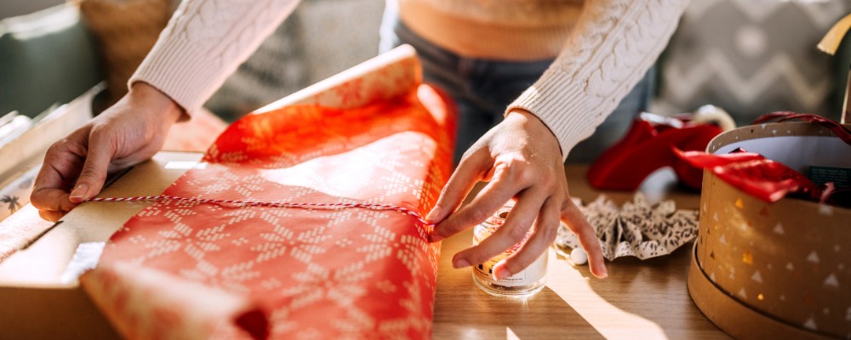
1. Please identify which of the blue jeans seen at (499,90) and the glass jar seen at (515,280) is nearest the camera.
glass jar
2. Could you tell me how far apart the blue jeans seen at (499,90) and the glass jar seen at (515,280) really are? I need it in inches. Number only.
15.8
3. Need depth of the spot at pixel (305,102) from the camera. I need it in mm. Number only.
763
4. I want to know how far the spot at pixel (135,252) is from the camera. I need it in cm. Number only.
50.9
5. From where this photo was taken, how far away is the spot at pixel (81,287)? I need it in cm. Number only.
47.5
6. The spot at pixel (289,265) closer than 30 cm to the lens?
Nope.
